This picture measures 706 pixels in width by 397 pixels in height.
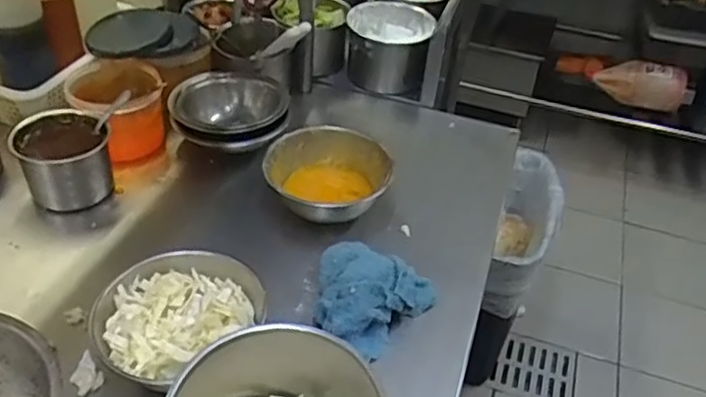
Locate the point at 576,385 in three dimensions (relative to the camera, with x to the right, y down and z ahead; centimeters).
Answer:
(59.5, 49.9, 171.4)

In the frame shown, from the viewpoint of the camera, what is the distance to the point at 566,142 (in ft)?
7.762

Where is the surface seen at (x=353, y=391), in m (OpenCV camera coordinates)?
(0.000, 0.195, 0.650)

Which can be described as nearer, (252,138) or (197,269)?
(197,269)

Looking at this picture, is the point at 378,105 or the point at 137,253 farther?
the point at 378,105

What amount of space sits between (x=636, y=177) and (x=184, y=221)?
6.082 ft

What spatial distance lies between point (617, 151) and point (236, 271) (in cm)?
197.7

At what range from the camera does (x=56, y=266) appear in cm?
79.1

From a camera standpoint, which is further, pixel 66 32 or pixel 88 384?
pixel 66 32

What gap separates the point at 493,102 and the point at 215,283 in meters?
1.948

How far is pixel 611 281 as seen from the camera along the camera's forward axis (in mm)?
2058

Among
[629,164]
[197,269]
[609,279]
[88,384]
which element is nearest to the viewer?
[88,384]

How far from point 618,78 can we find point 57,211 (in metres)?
1.893

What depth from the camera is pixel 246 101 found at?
102.9cm

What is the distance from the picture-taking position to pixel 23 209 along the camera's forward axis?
34.12 inches

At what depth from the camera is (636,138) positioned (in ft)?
7.743

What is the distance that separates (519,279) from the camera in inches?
54.24

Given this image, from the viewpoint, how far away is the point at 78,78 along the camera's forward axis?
981 mm

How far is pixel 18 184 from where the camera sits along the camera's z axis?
905 mm

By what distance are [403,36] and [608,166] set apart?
1.409 metres

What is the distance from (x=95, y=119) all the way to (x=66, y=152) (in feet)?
0.192

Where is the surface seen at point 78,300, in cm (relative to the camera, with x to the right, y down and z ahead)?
(-32.3, 12.1, 75.8)

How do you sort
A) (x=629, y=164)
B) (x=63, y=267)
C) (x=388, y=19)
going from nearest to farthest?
(x=63, y=267) → (x=388, y=19) → (x=629, y=164)
